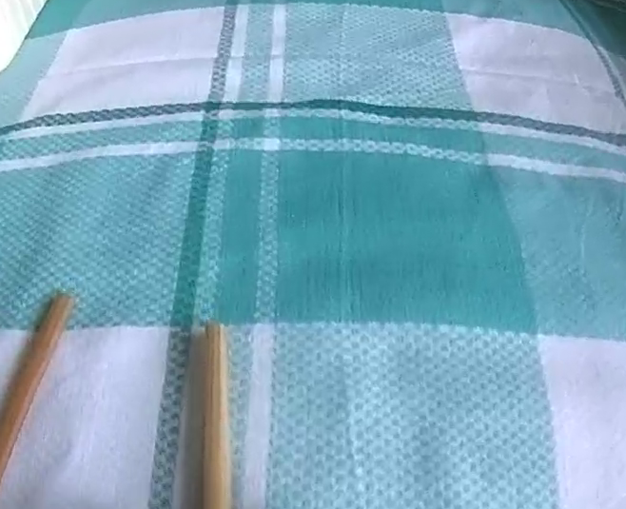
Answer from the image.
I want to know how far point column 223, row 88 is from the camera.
~8.8 inches

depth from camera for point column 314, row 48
~9.6 inches

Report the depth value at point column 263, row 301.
~6.3 inches

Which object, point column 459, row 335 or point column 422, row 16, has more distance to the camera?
point column 422, row 16

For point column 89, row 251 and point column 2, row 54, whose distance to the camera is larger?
point column 2, row 54

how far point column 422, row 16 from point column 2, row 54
~7.7 inches

